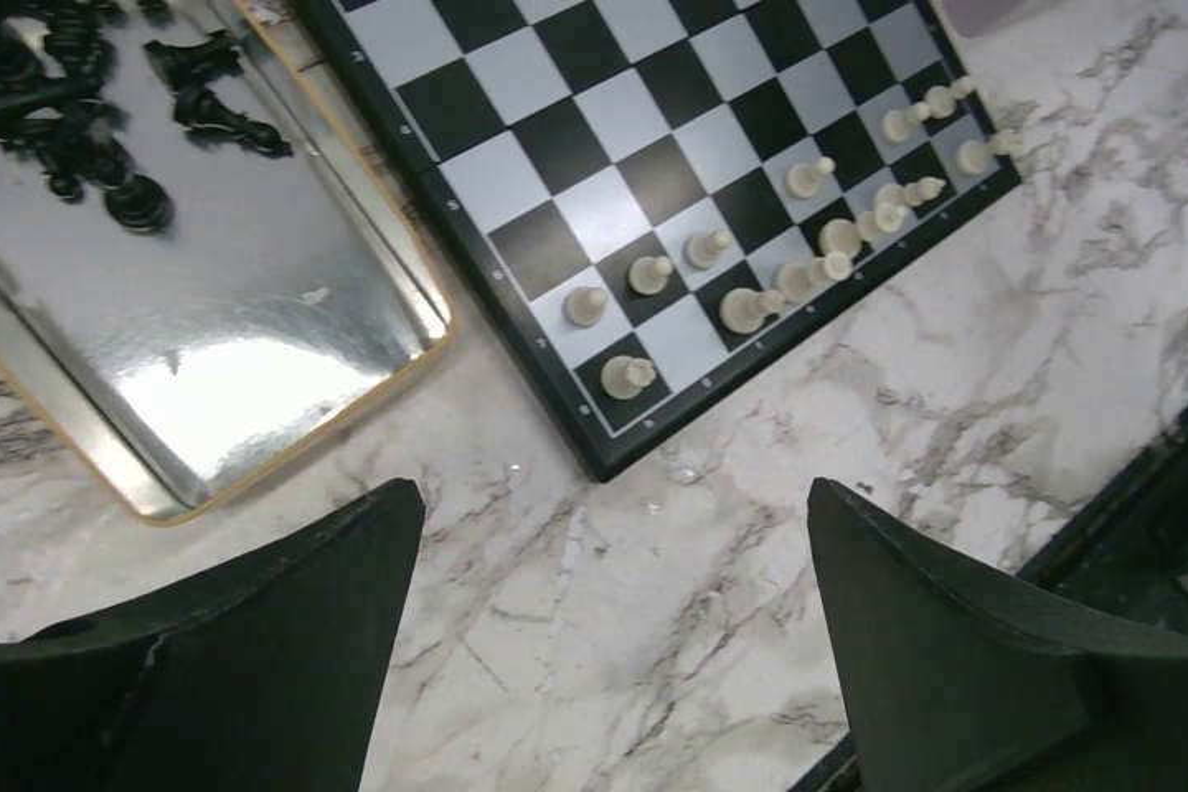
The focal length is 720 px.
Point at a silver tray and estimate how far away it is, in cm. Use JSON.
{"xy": [190, 342], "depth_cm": 25.6}
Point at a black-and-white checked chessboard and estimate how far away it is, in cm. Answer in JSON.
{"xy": [594, 124], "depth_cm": 29.9}
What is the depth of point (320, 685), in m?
0.102
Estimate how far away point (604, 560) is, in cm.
30.8
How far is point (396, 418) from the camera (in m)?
0.282
